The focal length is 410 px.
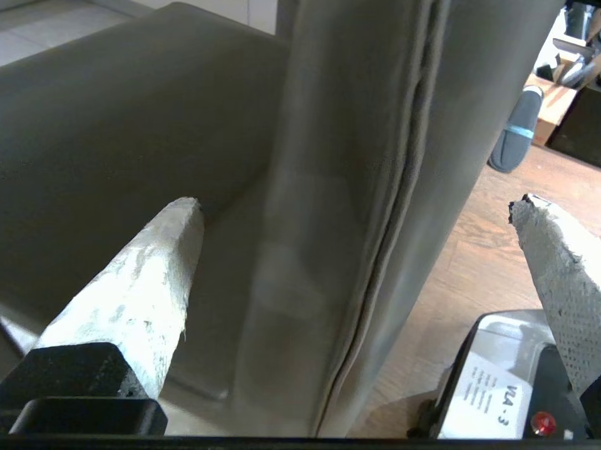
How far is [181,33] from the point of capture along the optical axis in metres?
0.495

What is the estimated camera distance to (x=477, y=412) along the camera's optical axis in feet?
1.715

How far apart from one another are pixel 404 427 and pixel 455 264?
46.1cm

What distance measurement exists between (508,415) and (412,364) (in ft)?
1.013

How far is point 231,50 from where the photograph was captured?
48.7 cm

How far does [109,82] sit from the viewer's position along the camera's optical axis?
0.406 m

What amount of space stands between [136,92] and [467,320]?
82.5cm

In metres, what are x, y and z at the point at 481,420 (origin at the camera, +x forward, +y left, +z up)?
(0.515, -0.237, -0.257)

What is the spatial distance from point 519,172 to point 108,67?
1306 mm

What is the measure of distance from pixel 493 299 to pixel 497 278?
0.238ft

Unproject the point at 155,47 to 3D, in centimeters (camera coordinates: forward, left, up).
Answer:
(46.4, 16.0, 19.7)

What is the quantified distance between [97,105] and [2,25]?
1.778 metres

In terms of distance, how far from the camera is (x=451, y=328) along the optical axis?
35.43 inches

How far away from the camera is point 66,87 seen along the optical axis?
390 mm

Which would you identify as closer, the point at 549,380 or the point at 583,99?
the point at 549,380

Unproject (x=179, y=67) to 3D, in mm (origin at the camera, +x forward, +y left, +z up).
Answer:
(444, 129, 168)

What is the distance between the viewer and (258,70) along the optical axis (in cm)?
46.9

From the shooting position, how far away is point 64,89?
1.268 ft

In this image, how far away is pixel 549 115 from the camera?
4.220ft
